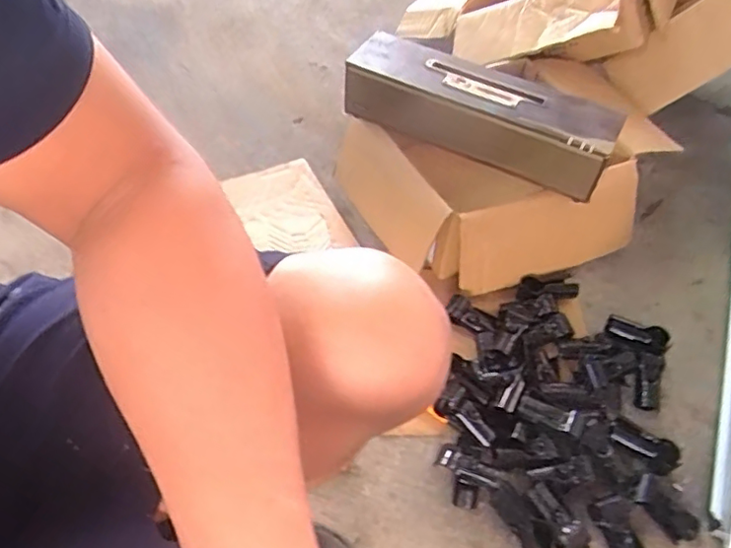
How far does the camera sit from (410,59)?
858mm

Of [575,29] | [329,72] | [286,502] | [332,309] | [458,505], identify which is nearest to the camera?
[286,502]

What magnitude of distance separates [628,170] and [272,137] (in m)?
0.64

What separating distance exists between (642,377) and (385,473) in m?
0.37

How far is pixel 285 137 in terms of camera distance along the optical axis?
1.11 meters

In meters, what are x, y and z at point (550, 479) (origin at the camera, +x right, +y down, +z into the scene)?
(0.215, 0.239, 0.683)

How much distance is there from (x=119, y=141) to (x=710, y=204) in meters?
1.03

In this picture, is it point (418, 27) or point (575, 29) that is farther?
point (418, 27)

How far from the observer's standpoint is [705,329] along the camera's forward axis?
2.798 ft

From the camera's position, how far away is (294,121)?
1.11 metres

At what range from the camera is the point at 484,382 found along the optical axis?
0.75 metres

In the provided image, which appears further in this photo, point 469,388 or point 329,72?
point 329,72

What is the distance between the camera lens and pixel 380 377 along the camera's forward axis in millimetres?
320

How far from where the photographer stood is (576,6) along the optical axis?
1009mm

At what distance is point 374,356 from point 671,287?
0.74 meters

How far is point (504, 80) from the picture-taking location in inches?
32.51

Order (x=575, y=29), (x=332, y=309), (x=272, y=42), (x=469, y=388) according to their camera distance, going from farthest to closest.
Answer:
(x=272, y=42)
(x=575, y=29)
(x=469, y=388)
(x=332, y=309)

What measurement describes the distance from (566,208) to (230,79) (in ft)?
2.57

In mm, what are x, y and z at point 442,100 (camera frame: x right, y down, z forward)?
(105, -237, 805)

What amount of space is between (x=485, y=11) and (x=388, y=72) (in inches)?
16.37

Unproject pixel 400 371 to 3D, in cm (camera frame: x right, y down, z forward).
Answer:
(1.9, 5.3, 32.3)

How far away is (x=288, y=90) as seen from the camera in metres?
1.20

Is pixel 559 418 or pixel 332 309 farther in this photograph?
pixel 559 418
